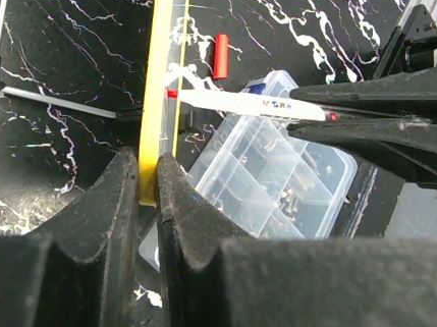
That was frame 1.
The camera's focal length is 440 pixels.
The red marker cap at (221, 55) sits 266 millimetres from the gripper's fingertips.
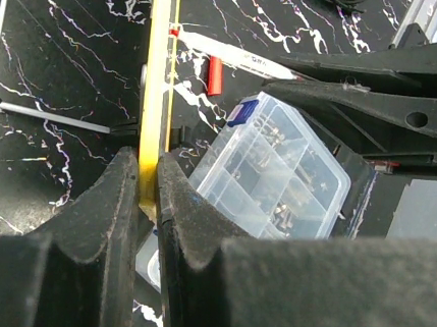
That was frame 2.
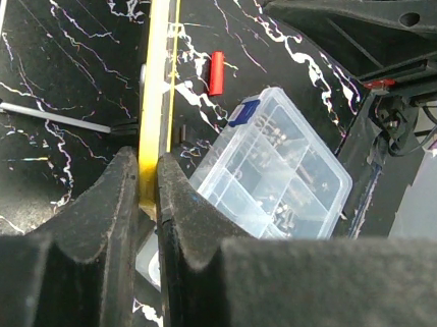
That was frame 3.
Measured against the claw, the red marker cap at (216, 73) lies right.
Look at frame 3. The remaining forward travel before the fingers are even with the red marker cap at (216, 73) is 201 millimetres.
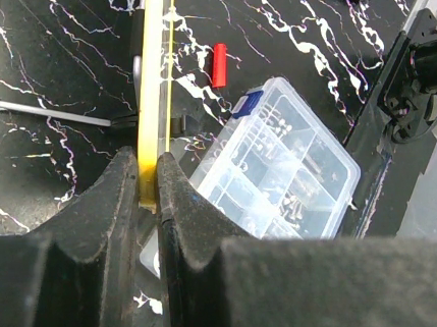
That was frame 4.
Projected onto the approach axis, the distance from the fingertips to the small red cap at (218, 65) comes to 204 millimetres.
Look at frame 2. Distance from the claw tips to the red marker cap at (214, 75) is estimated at 269 millimetres.
